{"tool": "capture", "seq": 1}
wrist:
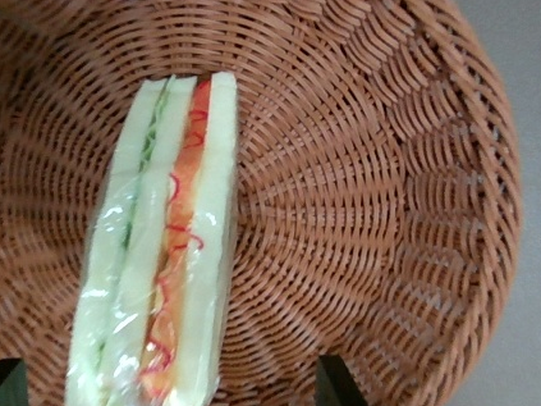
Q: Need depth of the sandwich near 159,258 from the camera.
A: 179 millimeters
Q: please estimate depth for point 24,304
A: 271 millimeters
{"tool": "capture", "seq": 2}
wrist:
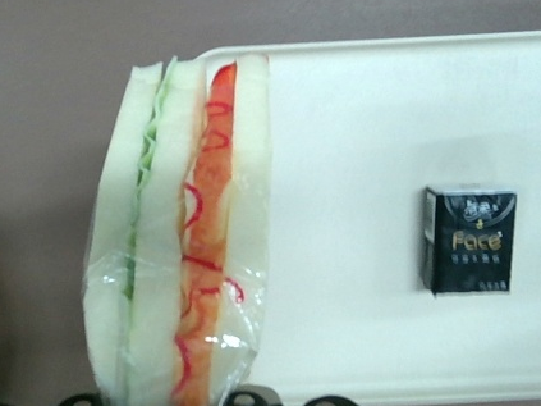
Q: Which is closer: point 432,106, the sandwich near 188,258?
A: The sandwich near 188,258
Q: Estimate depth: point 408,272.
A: 373 millimeters
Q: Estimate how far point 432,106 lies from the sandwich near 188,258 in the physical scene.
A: 269 millimeters
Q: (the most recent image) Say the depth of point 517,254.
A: 374 millimeters
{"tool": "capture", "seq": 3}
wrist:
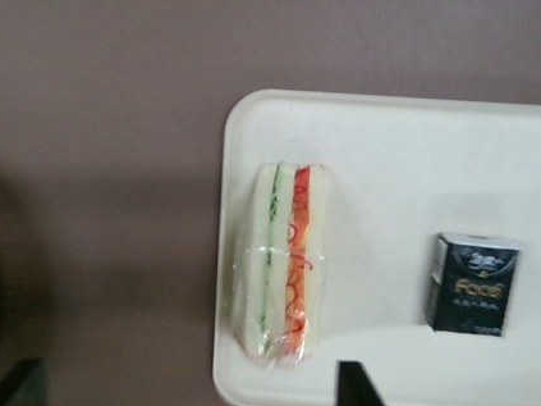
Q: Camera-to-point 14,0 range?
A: 358 millimeters
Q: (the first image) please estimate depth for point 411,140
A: 245 millimeters
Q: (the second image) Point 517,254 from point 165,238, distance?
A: 321 millimeters
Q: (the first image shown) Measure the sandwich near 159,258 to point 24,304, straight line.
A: 139 millimeters
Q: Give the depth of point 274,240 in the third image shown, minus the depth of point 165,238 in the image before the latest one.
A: 232 millimeters
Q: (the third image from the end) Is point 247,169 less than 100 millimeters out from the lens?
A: Nope
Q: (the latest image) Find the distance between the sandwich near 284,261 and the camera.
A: 363 millimeters
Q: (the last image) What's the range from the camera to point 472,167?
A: 388 millimeters
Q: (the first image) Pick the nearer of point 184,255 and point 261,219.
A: Point 184,255
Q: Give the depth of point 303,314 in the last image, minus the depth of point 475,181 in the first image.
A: 147 millimeters
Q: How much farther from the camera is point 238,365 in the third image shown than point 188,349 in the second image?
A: 302 millimeters
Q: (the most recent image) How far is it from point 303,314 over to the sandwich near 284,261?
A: 41 millimeters
